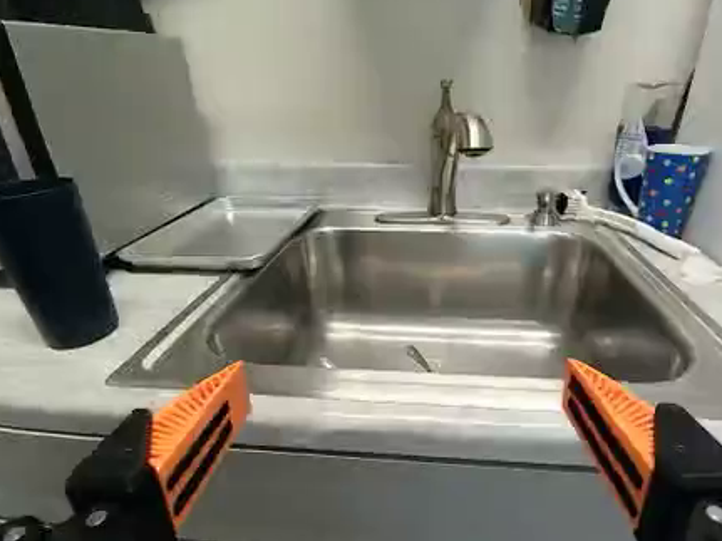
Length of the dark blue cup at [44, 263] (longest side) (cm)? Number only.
18.2
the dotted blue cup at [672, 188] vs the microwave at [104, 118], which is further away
dotted blue cup
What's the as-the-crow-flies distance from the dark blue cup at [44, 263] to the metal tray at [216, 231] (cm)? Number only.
35.0
